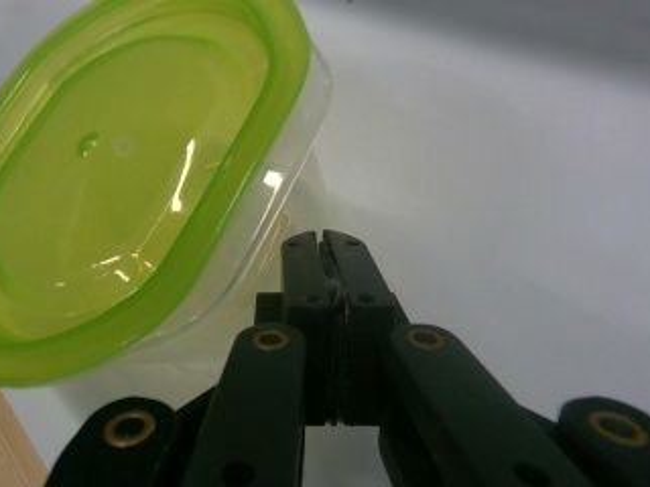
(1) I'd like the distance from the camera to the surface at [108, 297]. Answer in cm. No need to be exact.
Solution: Approximately 15 centimeters.
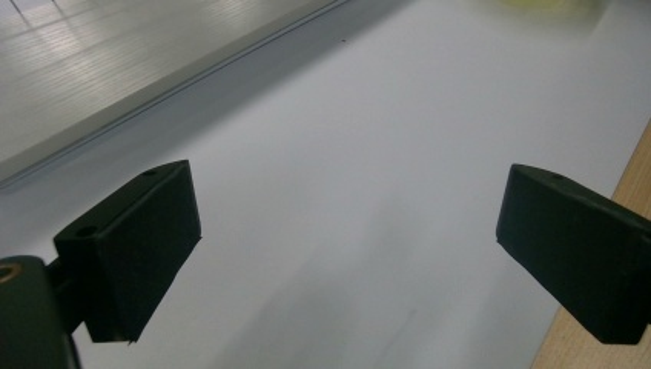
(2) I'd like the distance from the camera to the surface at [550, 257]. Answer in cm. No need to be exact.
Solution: Approximately 8 centimeters.
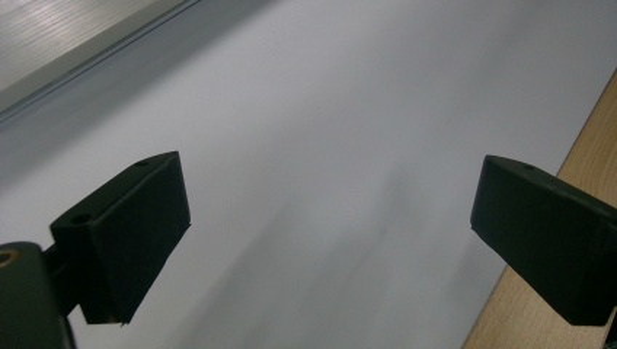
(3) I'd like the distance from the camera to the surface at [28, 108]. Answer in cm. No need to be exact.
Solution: Approximately 17 centimeters.
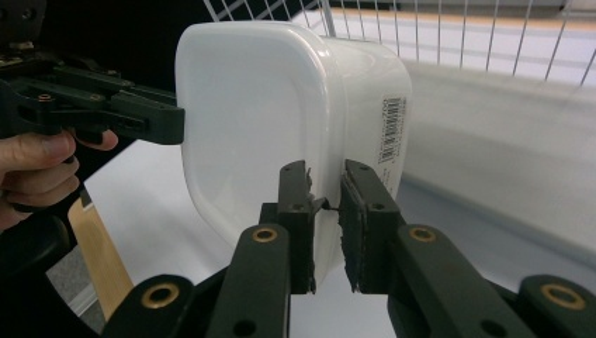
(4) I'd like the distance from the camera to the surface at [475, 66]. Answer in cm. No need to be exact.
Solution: Approximately 33 centimeters.
